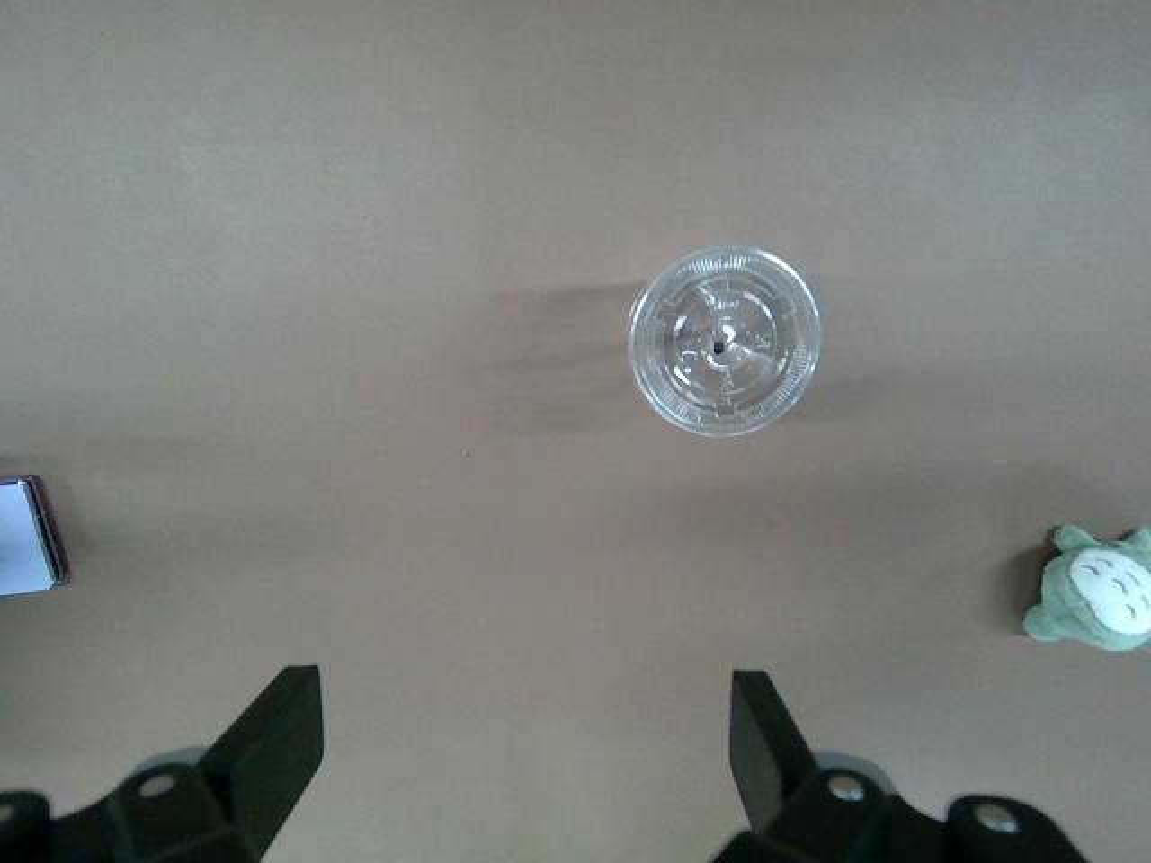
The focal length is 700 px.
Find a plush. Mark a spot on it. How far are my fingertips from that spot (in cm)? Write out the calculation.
Where the fingertips would meet: at (534, 687), depth ≈ 16.4 cm
Plush: at (1097, 585), depth ≈ 49.4 cm
Forward = object depth − fingertip depth = 49.4 − 16.4 = 33.0 cm
Right of the fingertips ≈ 38.2 cm
Down from the fingertips ≈ 4.9 cm
Total distance = √(forward² + right² + down²) = √(33.0² + 38.2² + 4.9²) = 50.7 cm
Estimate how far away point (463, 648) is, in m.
0.554
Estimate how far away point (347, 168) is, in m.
0.463
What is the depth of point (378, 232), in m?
0.474
